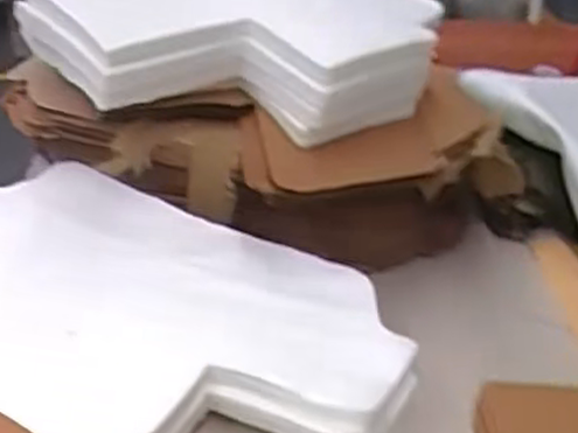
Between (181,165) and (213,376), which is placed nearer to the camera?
(213,376)

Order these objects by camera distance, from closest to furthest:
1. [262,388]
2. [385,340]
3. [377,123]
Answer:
[262,388]
[385,340]
[377,123]

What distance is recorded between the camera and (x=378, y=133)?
688 mm

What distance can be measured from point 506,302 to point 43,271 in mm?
380

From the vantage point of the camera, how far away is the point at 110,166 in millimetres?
723

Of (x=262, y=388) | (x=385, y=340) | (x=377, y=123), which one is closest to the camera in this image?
(x=262, y=388)

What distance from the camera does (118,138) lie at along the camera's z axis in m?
0.707

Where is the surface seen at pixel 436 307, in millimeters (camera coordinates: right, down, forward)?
(121, 78, 713)

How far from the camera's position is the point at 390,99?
68.4 cm

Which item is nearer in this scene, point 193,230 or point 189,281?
point 189,281

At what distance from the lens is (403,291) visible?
72.5 centimetres

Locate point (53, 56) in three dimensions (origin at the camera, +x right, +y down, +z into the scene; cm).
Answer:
(-20.8, -13.9, 72.6)

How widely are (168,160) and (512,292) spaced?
31.1 cm

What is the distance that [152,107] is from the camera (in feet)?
2.299

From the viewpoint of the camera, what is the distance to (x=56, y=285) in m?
0.610

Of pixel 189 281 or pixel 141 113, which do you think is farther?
pixel 141 113

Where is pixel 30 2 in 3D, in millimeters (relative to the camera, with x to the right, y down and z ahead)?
(-245, -201, 784)

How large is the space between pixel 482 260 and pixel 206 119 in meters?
0.274

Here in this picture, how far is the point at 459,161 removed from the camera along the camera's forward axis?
2.246 feet

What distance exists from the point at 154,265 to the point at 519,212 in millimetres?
347

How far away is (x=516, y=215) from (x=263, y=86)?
268 mm

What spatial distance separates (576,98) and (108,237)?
1.682ft

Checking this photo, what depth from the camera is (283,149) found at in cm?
70.0
